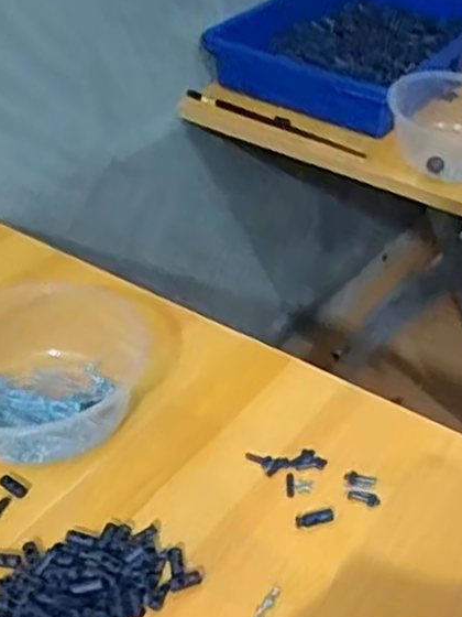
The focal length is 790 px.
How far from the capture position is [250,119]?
819 mm

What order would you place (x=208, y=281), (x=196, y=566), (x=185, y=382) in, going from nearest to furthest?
(x=196, y=566)
(x=185, y=382)
(x=208, y=281)

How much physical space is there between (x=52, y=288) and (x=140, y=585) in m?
0.219

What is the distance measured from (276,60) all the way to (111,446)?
45.3cm

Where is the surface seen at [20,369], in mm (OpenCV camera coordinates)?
(-143, 44, 561)

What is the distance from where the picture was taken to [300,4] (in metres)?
0.873

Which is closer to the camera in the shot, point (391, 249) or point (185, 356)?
point (185, 356)

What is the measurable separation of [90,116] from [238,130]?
0.471 ft

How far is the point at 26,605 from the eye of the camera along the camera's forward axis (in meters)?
0.410

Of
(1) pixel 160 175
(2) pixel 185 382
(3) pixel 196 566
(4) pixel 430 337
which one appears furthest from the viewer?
(4) pixel 430 337

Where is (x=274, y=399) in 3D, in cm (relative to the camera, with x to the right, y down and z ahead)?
(3.0, 6.3, 54.1)

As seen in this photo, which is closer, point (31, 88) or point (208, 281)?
point (31, 88)

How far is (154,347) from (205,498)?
0.131 metres

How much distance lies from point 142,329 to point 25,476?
0.136 meters

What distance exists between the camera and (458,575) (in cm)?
42.7

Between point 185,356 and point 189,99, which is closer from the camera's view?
point 185,356

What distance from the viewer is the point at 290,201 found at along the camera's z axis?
3.760 feet

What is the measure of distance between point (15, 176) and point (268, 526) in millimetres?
417

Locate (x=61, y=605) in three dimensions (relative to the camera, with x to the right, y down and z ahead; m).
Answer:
(-0.089, 0.156, 0.409)

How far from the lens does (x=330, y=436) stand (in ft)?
1.667

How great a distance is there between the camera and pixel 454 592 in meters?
0.418

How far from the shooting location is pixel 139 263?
0.891 meters

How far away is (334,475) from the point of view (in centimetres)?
48.5
